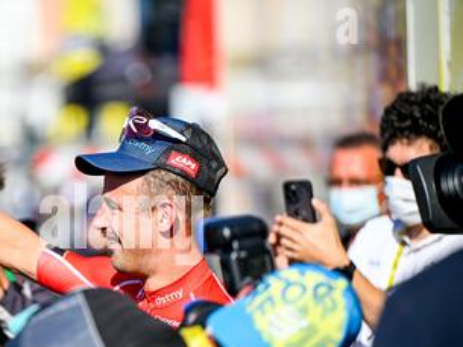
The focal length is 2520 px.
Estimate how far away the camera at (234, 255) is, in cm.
542.2
